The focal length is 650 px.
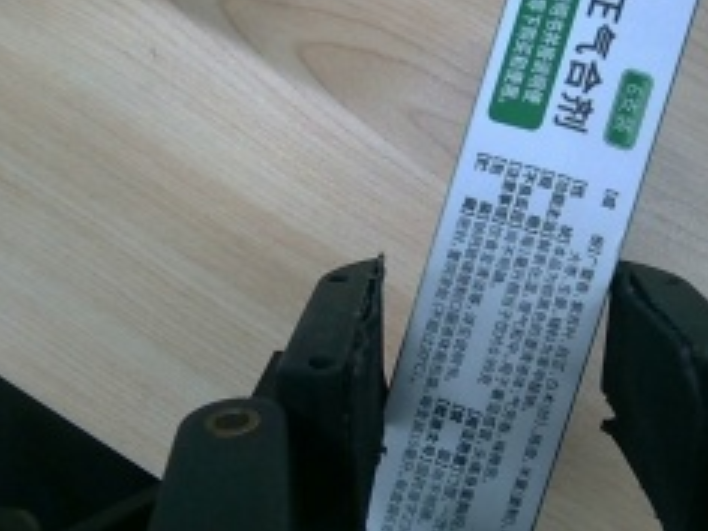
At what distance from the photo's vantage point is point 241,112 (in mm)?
203

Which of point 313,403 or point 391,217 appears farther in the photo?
point 391,217

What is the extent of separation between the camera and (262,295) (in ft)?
0.661

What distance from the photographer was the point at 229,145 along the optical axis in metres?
0.204

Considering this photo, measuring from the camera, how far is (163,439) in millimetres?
209

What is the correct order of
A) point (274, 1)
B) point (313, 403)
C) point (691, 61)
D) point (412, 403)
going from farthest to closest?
point (274, 1) > point (691, 61) > point (412, 403) > point (313, 403)

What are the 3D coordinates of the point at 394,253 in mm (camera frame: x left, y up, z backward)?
(-12, 4, -194)

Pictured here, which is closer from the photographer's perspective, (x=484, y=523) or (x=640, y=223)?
(x=484, y=523)

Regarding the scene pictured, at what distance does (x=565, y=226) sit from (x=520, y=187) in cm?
1.0

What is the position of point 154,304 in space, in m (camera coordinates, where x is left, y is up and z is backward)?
(0.060, -0.012, -0.208)

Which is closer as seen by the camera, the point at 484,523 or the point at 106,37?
the point at 484,523

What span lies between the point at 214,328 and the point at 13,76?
0.101 metres

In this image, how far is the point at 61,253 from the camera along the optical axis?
215 mm

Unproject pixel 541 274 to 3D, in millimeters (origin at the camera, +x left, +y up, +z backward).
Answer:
(-26, -1, -88)

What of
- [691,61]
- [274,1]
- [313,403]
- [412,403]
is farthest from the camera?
[274,1]

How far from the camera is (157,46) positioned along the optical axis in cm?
20.8

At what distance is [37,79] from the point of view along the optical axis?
21.6cm

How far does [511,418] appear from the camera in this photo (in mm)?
101

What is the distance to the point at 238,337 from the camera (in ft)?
0.667

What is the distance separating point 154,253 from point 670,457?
0.168 meters

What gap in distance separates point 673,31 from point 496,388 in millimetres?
58

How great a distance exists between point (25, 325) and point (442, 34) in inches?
6.16

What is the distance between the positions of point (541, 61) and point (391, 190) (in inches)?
3.89
